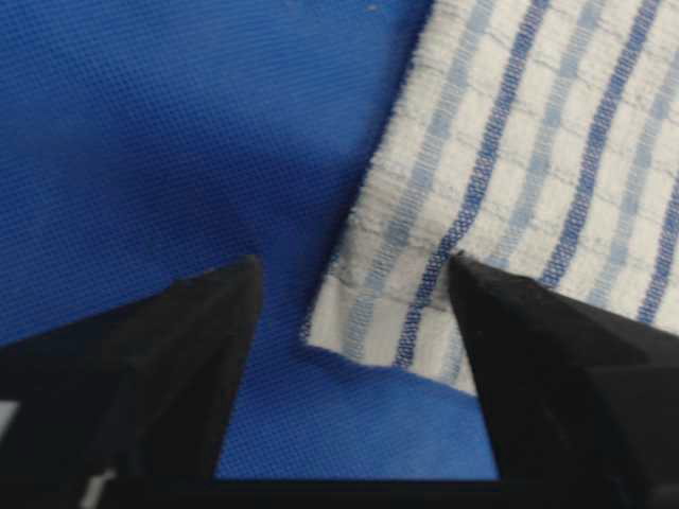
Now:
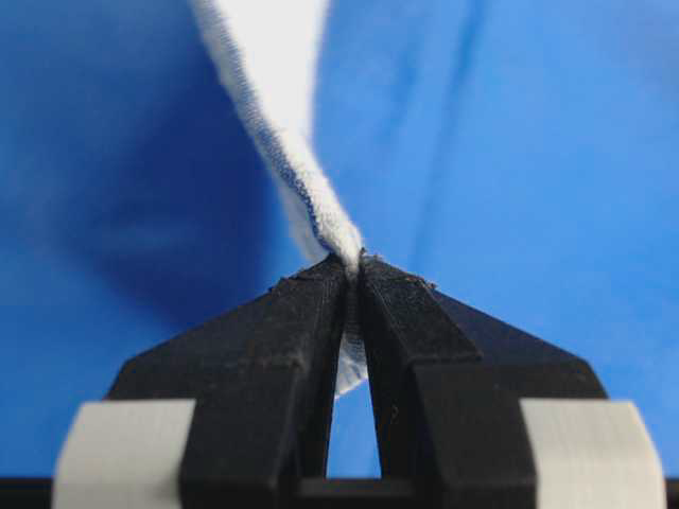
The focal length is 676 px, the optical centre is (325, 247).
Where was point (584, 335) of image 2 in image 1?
out of view
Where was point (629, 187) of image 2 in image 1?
out of view
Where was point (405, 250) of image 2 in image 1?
out of view
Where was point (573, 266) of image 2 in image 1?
out of view
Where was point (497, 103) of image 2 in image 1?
out of view
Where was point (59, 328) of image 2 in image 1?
[180, 130]
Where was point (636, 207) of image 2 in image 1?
out of view
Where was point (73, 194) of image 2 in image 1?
out of view
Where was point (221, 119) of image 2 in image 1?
out of view
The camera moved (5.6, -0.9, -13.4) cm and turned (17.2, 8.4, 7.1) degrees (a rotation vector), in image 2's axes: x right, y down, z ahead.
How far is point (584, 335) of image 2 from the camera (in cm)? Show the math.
In image 1: out of view, so can't triangulate
Depth ≈ 36.8 cm
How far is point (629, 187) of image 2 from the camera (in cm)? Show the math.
In image 1: out of view, so can't triangulate
Depth ≈ 39.1 cm
